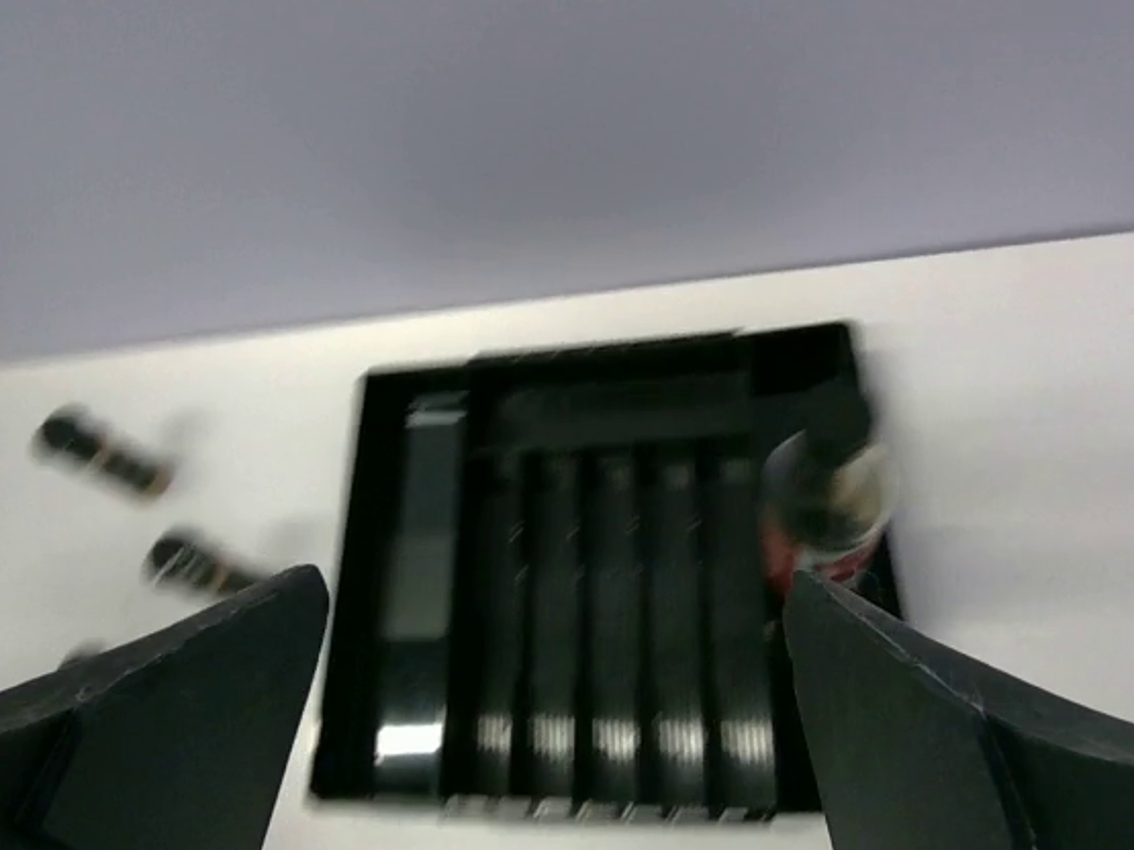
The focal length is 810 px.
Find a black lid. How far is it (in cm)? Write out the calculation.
Pixel: (838, 413)
Edge pixels: (834, 381), (841, 464)
Size in pixels = sqrt((841 - 834)^2 + (464 - 381)^2) = 83 px
True size ≈ 3.5 cm
Distance = focal length * true size / size in pixels = 810 * 3.5 / 83 = 34.2 cm
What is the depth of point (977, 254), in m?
0.622
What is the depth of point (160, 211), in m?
0.588
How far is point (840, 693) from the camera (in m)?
0.116
